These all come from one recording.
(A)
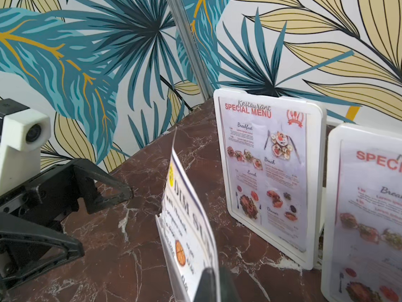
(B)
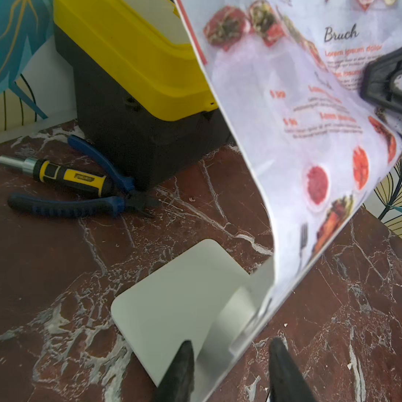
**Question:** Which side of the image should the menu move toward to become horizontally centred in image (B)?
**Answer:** left

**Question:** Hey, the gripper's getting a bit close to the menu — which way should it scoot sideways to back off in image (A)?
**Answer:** left

